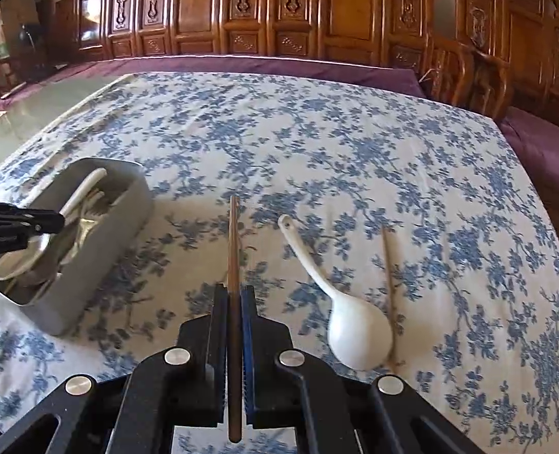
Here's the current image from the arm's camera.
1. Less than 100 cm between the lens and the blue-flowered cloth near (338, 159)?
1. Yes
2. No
1
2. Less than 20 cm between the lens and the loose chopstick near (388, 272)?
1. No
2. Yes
1
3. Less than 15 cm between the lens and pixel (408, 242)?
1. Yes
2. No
2
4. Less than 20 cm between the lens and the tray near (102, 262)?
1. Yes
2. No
2
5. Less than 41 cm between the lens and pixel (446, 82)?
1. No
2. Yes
1
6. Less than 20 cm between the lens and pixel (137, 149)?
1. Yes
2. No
2
